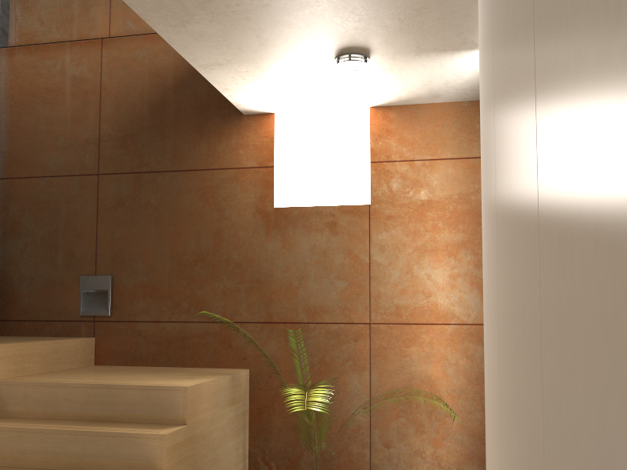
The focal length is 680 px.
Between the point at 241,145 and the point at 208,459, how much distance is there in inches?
76.2

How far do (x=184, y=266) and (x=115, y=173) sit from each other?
796mm

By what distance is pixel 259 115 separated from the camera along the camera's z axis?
4.33 metres

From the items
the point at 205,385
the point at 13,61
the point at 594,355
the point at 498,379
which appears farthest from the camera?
the point at 13,61

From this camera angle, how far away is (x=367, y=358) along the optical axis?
4.03 metres

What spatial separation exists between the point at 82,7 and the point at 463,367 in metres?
3.52

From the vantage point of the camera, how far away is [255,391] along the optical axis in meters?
4.15

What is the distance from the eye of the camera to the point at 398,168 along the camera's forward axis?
13.5ft

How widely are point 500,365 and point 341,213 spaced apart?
2.66m

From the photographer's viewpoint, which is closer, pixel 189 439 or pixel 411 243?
pixel 189 439

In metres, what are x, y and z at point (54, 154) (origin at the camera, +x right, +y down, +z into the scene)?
(-1.76, -0.55, 4.60)

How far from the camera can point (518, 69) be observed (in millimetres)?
1060

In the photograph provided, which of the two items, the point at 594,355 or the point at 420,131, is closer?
the point at 594,355

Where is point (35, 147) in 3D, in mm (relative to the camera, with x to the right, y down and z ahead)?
(-1894, -598, 4631)

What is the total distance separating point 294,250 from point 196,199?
726 millimetres

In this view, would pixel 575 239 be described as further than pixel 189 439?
No

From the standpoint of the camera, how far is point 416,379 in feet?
13.0

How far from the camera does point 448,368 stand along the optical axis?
3.93m

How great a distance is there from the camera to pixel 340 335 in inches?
161

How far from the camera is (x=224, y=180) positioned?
14.2 ft

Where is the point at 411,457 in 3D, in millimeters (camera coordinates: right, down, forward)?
(565, 1286, 3920)

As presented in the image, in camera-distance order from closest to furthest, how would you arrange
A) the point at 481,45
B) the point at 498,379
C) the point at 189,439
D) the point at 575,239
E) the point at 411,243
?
the point at 575,239, the point at 498,379, the point at 481,45, the point at 189,439, the point at 411,243

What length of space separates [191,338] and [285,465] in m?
0.97
